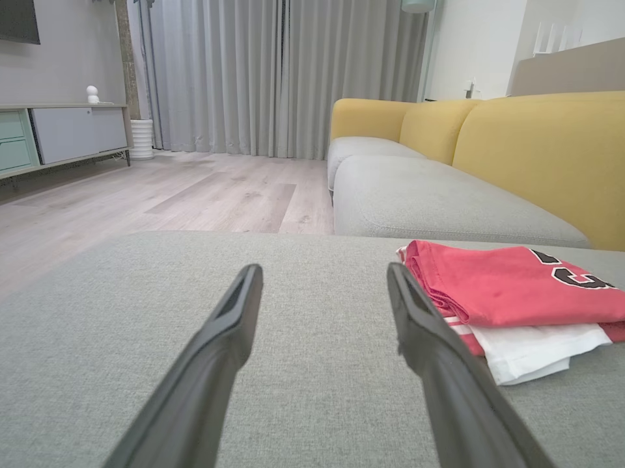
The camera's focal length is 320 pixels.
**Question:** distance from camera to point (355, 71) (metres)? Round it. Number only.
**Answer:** 3.5

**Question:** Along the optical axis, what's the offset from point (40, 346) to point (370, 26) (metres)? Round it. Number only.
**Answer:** 3.1

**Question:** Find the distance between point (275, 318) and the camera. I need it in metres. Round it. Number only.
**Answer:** 0.3

